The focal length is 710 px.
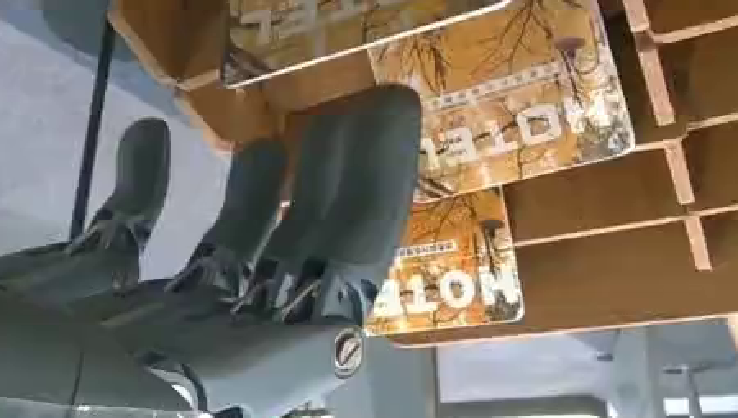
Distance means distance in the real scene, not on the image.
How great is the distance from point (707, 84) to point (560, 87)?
0.030 m

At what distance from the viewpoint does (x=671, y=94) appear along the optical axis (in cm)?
15.4

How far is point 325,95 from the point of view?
19.3 cm

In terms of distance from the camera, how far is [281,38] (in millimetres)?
120

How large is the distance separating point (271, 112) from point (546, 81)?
7.5 centimetres

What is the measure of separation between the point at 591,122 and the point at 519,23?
0.027 metres

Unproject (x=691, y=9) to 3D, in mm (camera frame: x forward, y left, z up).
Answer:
(139, -61, 38)

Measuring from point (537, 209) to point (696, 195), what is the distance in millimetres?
37

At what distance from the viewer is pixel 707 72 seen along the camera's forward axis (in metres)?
0.156

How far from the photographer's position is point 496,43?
0.160m

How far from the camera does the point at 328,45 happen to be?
0.376 ft

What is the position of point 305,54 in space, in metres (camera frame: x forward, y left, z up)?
(0.116, 0.011, 0.026)

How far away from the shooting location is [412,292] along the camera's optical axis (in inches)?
7.72

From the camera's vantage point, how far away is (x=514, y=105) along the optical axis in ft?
0.529

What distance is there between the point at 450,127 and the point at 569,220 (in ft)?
0.136

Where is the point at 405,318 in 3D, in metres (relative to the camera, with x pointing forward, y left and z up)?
(0.197, -0.009, -0.030)

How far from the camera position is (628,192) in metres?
0.179
